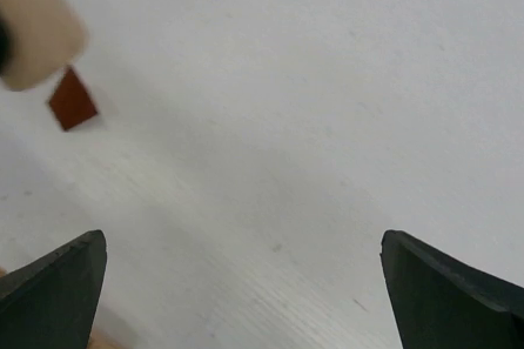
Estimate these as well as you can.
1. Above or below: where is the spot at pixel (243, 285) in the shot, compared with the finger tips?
below
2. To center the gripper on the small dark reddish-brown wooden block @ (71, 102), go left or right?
left
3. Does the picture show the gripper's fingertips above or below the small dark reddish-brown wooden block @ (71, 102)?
below
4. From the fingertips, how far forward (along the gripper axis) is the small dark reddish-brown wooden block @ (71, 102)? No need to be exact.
159 mm
